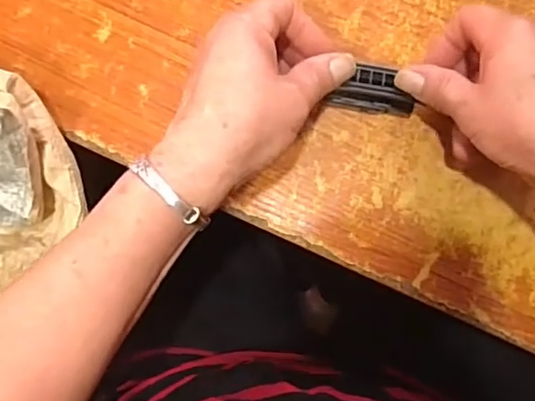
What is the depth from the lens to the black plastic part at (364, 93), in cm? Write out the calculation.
Opposite edges: (329, 94), (414, 109)
Real span across the line of sight: about 5.4 cm
Span in the image = sqrt((414 - 329)^2 + (109 - 94)^2) = 86 px
Focal length: about 570 px
Depth = focal length * real span / span in the image = 570 * 5.4 / 86 = 35.8 cm
